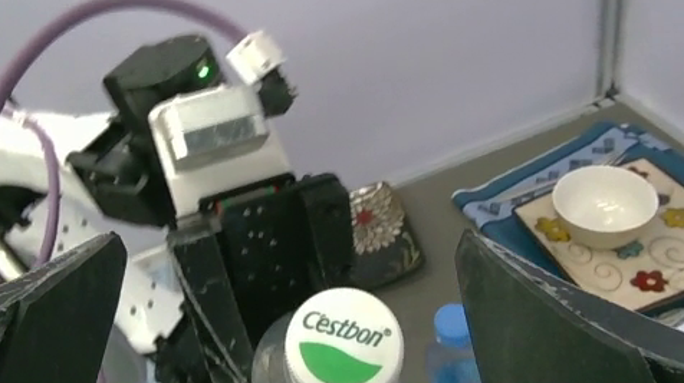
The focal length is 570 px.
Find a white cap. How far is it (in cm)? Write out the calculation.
Position in the image: (344, 339)
Edge pixels: (286, 352), (403, 352)
Apparent size = 403 - 286 = 117 px
True size: about 3.0 cm
Depth = focal length * true size / apparent size = 570 * 3.0 / 117 = 14.6 cm
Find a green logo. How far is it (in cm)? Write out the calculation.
Position in the image: (335, 367)
Edge pixels: (300, 353), (368, 381)
Apparent size = sqrt((368 - 300)^2 + (381 - 353)^2) = 74 px
True size: about 1.9 cm
Depth = focal length * true size / apparent size = 570 * 1.9 / 74 = 14.6 cm
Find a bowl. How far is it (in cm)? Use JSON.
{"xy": [607, 205], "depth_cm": 72.3}
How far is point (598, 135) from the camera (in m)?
0.875
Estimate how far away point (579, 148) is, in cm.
86.9
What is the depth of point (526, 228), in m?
0.762
